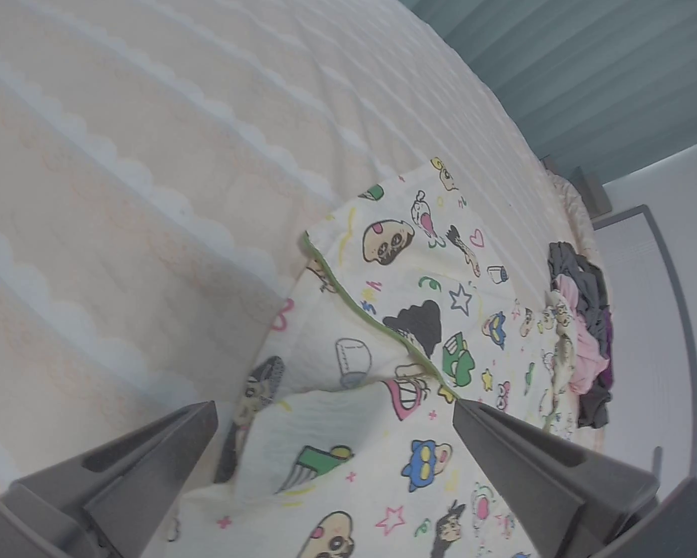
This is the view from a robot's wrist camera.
Please tell me the depth of the surface at 499,245 as seen from the camera.
A. 0.36 meters
B. 0.18 meters
A
What is the depth value of the surface at 468,485?
A. 0.20 meters
B. 0.10 meters
A
Between the surface at 454,151 and the surface at 240,417, which is at greater depth?
A. the surface at 454,151
B. the surface at 240,417
A
In the actual world, the surface at 240,417 is how far from the surface at 240,175?
A. 0.08 meters
B. 0.14 meters
B
Does the camera see the surface at 527,244 from a shorter distance than the surface at 240,175?
A. Yes
B. No
B
